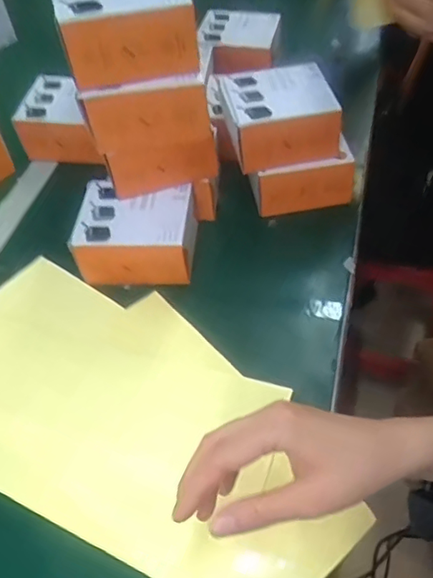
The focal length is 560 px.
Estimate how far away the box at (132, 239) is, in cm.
60.6
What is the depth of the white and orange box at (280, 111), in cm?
61.8
